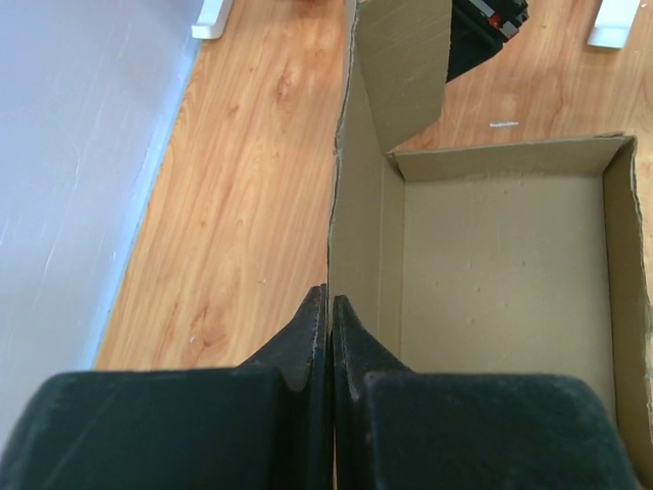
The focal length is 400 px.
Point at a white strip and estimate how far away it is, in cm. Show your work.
Position in the image: (615, 17)
Endpoints: (597, 16), (630, 27)
Size in the image = sqrt((630 - 597)**2 + (27 - 16)**2) = 35 px
Actual size ~ 2.9 cm
Distance from the camera = focal length * actual size / size in the image = 400 * 2.9 / 35 = 33.1 cm
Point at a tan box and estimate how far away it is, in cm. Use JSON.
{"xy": [488, 259], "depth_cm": 35.9}
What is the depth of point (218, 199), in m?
0.489
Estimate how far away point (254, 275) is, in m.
0.454
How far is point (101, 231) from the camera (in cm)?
49.7
